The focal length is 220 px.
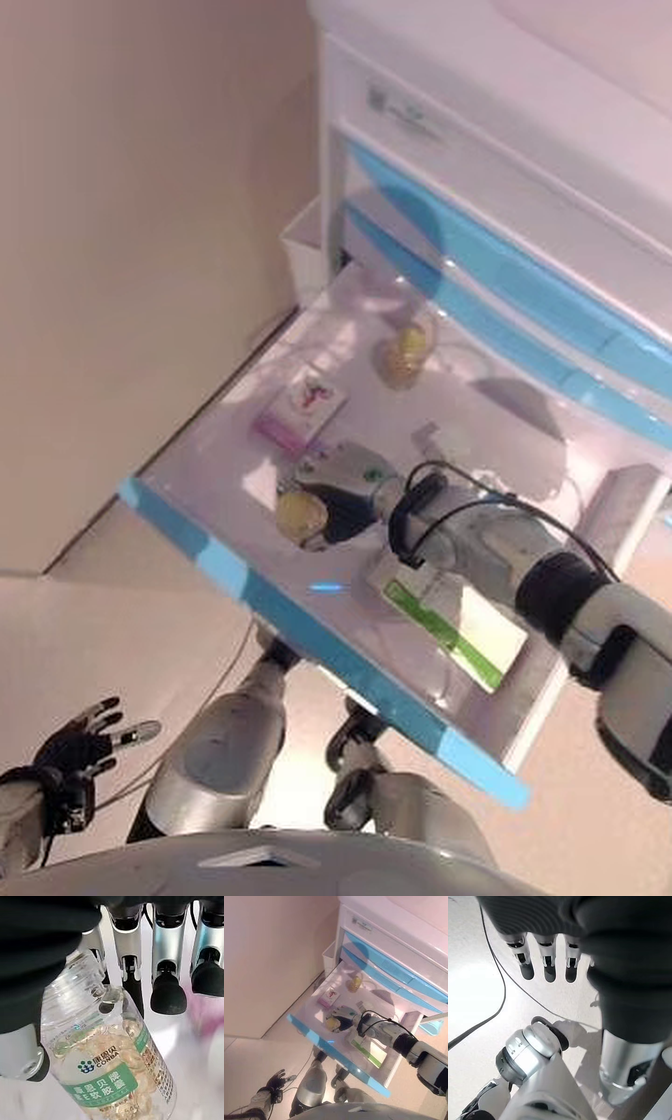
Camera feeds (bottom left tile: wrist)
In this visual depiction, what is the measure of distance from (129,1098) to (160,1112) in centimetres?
2.2

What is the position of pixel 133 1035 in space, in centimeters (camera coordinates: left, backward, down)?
(-0.9, -8.6, 1.1)

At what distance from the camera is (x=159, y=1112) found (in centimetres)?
9.8

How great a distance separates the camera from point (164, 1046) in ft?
0.69

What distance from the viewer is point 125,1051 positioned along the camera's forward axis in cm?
8.5

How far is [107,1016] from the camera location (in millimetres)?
83

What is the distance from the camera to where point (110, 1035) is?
8.3cm

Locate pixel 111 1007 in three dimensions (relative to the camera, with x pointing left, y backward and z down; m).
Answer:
(0.000, -0.084, 0.000)

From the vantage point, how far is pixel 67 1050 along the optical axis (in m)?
0.08

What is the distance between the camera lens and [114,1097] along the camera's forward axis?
0.09 meters

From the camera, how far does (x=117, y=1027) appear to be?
84 mm

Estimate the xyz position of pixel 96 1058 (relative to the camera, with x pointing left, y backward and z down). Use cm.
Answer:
(0.5, -8.2, 1.9)

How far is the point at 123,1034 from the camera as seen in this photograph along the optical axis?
0.277 feet
